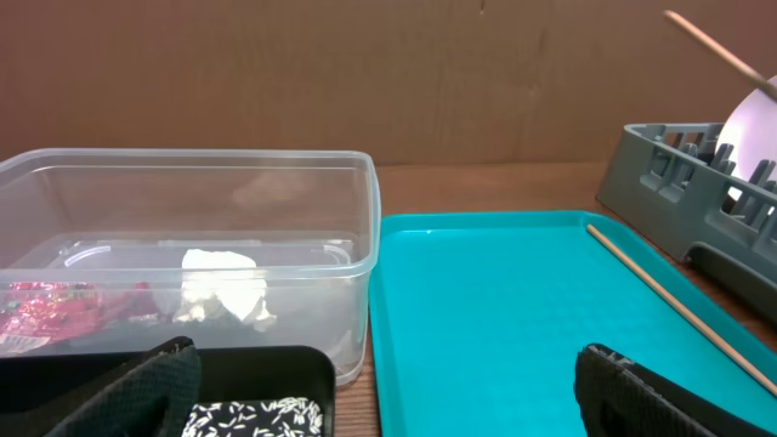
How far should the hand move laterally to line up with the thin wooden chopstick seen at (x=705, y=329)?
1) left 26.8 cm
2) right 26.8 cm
2)
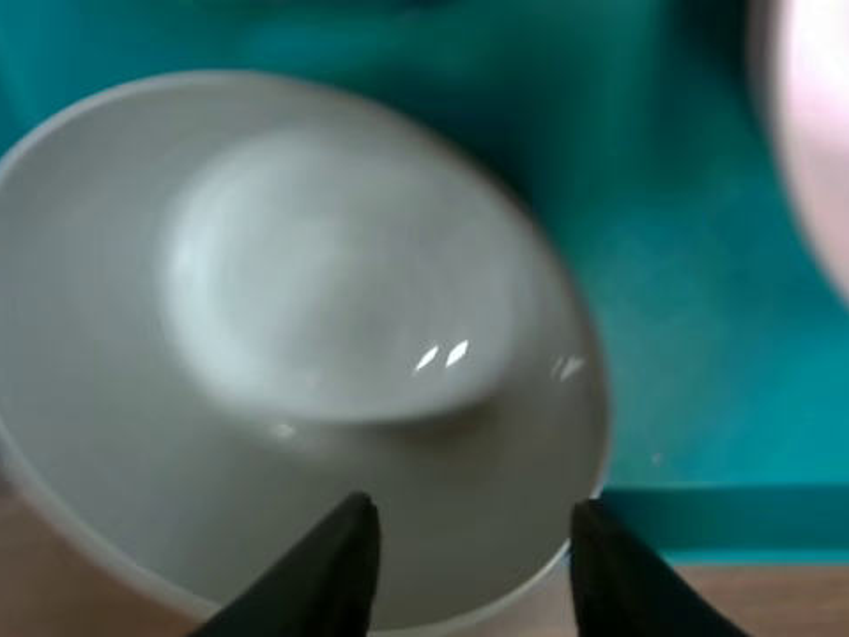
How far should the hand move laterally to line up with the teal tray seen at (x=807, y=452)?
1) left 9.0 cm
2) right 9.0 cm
2)
